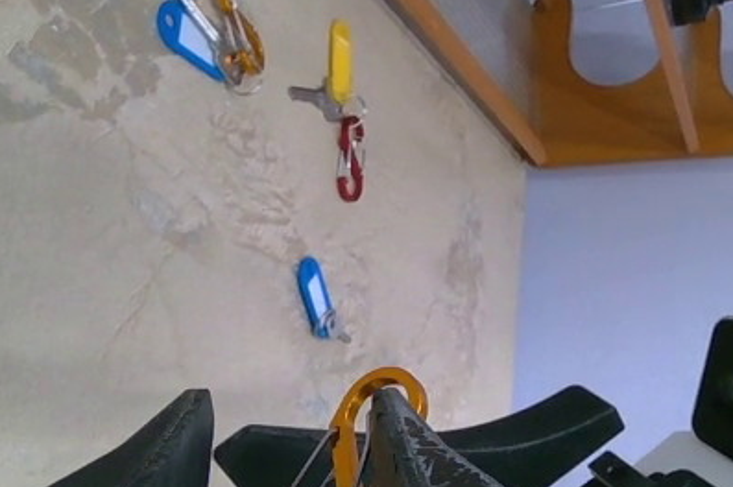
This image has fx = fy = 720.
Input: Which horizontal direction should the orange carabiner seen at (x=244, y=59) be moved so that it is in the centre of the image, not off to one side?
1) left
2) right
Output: 2)
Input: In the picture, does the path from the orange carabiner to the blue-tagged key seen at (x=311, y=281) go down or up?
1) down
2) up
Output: 1)
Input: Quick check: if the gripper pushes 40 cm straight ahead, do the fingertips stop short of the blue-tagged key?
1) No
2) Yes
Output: 1)
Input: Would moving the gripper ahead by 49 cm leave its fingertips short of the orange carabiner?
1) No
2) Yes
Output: 1)
